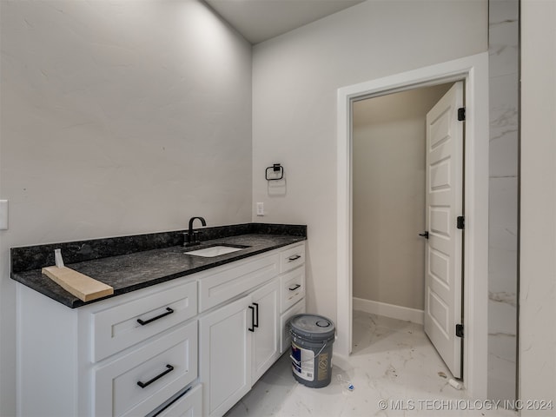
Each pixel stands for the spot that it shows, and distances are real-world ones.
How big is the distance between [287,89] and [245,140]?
587mm

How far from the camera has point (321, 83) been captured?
208 cm

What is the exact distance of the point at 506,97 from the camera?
146 centimetres

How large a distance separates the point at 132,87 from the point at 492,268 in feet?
7.83

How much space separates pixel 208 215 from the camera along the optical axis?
1.97m

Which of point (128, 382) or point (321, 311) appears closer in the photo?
point (128, 382)

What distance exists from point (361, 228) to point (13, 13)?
291 cm

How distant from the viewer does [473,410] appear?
58.0 inches

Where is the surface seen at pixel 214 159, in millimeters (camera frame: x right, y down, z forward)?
(-518, -398, 2020)

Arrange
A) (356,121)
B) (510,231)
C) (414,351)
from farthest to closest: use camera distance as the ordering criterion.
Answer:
1. (356,121)
2. (414,351)
3. (510,231)

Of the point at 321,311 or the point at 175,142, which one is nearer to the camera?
the point at 175,142

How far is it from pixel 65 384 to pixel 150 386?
265 millimetres

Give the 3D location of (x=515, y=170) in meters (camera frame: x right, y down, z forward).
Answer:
(1.37, -0.22, 1.43)

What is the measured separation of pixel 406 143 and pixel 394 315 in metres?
1.80

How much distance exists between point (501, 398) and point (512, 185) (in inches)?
50.1

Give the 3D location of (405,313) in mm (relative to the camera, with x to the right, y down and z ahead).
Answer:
(1323, 1088, 2588)

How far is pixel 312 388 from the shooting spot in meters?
1.63

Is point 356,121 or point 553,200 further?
point 356,121

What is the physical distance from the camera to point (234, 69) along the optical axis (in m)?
2.21

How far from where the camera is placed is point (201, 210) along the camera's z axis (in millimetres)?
1924

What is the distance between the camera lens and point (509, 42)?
1442mm

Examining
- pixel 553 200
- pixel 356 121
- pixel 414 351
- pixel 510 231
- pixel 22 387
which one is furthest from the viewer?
pixel 356 121

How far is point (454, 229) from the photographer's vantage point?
5.68ft
